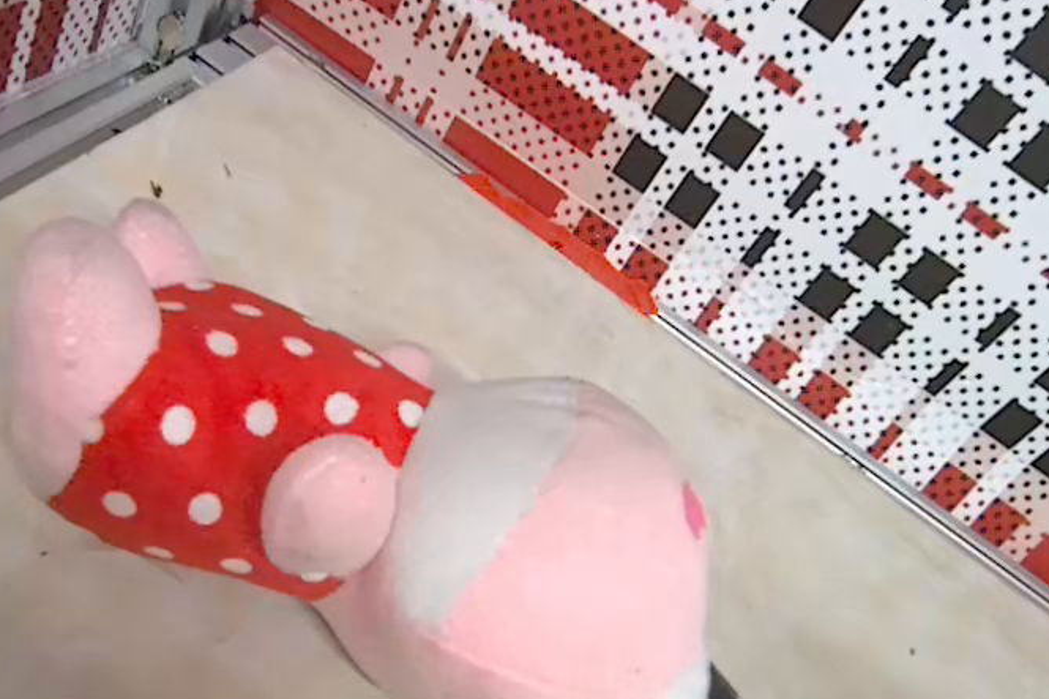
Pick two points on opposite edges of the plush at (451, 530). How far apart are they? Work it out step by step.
Actual size ≈ 17.1 cm
Opposite edges: (14, 348), (704, 636)
Size in the image = sqrt((704 - 14)^2 + (636 - 348)^2) = 748 px
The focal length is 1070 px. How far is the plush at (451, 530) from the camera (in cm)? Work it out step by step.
Depth = focal length * actual size / size in the image = 1070 * 17.1 / 748 = 24.5 cm
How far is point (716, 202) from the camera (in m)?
0.520
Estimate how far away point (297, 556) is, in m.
0.232
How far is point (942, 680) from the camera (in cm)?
41.7
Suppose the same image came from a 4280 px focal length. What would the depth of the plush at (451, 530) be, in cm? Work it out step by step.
Depth = focal length * actual size / size in the image = 4280 * 17.1 / 748 = 97.8 cm
